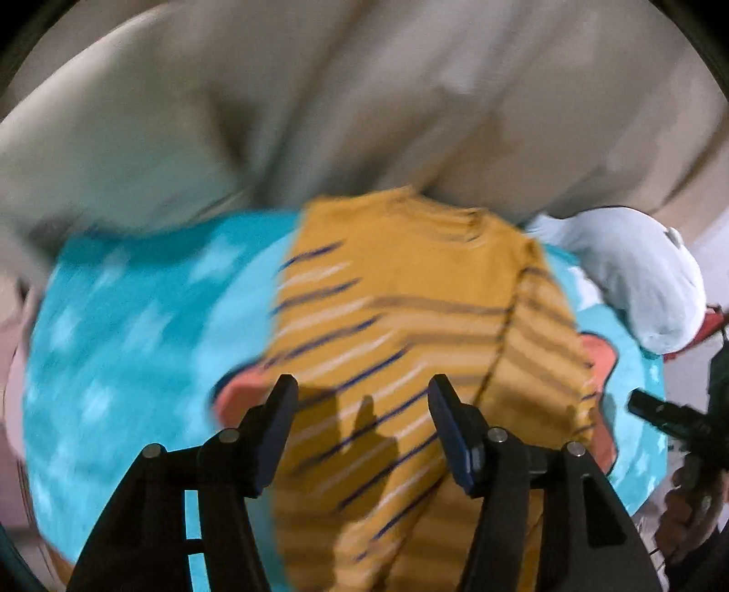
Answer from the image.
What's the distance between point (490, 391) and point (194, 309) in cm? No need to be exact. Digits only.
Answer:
32
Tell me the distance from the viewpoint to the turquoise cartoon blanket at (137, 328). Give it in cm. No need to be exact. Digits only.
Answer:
23
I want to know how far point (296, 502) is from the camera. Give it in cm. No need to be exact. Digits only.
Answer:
19
